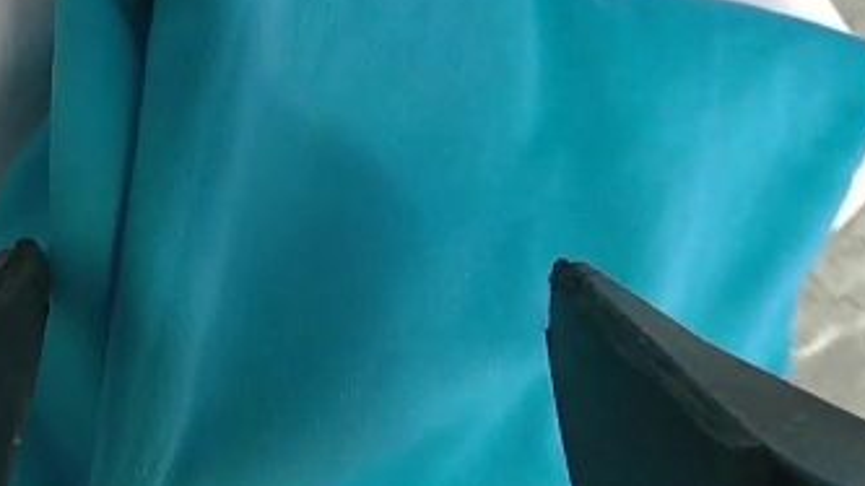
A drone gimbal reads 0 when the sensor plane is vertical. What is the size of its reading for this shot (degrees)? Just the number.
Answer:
46
